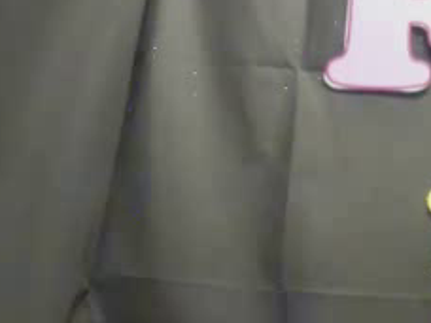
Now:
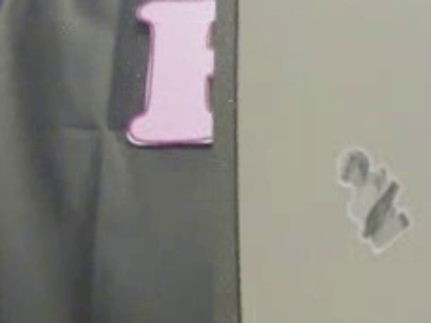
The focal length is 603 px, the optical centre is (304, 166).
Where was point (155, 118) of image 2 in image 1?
[354, 61]
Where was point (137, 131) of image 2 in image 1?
[334, 74]
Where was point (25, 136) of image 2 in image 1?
[212, 74]
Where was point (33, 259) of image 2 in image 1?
[218, 199]
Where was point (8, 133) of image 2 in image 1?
[193, 69]
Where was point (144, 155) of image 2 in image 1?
[343, 99]
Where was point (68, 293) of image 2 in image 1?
[256, 236]
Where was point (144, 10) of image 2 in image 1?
out of view
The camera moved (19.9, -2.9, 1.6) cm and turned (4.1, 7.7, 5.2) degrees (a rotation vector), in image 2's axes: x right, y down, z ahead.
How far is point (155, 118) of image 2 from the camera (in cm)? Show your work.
Match in image 1: (354, 61)
Lens distortion: too large to triangulate
Depth ≈ 105.3 cm
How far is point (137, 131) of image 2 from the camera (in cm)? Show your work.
Match in image 1: (334, 74)
Lens distortion: too large to triangulate
Depth ≈ 104.7 cm
